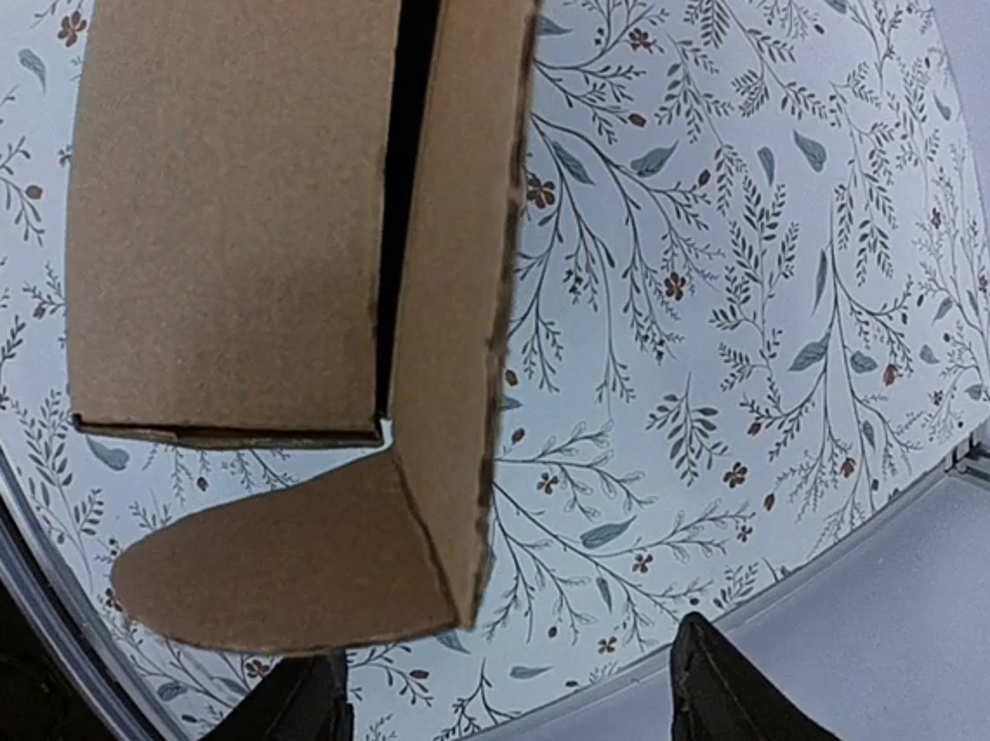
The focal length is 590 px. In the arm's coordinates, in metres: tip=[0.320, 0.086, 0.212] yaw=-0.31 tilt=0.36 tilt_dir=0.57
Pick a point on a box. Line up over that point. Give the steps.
Box: pixel (296, 188)
Spot straight below the gripper: (407, 389)
Gap right in the image: about -0.031 m
Gap up in the image: about 0.079 m
Image right, in the arm's axes = (cos(yaw), sin(yaw)) = (cos(-0.31), sin(-0.31)) = (0.952, -0.305)
Image up, in the arm's axes = (-sin(yaw), cos(yaw)) = (0.305, 0.952)
Move = gap right * image right + gap up * image up = -0.031 * (0.952, -0.305) + 0.079 * (0.305, 0.952) = (-0.005, 0.085) m
Target = tip + move = (0.320, 0.086) + (-0.005, 0.085) = (0.315, 0.171) m
Distance to move = sqrt((-0.005)^2 + 0.085^2) = 0.085 m
Already lined up (within 0.02 m)? 0.085 >= 0.02, so no
